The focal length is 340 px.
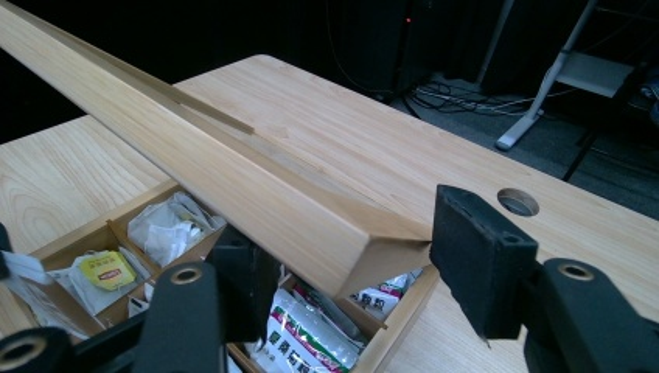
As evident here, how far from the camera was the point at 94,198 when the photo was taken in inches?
14.67

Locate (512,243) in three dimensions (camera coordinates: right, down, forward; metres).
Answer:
(0.037, 0.012, 0.069)

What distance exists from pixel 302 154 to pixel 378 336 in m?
0.289

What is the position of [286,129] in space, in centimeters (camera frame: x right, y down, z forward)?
(-6.2, -8.3, 49.5)

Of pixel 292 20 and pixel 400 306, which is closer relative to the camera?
pixel 400 306

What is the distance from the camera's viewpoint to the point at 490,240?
0.071 meters

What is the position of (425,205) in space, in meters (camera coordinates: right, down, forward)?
(0.113, 0.023, 0.398)

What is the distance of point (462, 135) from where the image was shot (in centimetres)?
172.5

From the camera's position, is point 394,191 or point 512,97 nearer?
point 394,191

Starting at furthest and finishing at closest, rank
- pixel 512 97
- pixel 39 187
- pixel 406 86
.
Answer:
1. pixel 512 97
2. pixel 406 86
3. pixel 39 187

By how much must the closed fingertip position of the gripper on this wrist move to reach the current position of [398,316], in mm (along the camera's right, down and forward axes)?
(36, 77, 104)

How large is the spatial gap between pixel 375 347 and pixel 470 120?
6.117ft

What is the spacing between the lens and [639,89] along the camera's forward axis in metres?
1.257

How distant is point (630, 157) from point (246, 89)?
2005 millimetres

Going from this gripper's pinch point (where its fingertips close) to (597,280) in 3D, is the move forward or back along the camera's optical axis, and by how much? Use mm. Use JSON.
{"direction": "back", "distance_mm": 50}

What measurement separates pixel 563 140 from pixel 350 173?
1.802m

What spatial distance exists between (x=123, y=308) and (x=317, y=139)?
327mm

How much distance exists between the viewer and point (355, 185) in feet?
1.363

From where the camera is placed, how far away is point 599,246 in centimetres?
36.9

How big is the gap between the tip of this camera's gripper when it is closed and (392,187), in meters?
0.314

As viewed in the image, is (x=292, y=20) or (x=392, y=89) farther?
(x=392, y=89)

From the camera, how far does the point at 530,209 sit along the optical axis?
41.5 centimetres

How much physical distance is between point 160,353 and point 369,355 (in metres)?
0.163

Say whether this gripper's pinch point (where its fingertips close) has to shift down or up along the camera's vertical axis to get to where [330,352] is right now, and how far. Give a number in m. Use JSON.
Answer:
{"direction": "down", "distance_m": 0.089}

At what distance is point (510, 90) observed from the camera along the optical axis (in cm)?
213.9

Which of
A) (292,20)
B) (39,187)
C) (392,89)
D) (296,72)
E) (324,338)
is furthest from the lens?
(392,89)

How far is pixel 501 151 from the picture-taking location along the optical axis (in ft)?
5.422
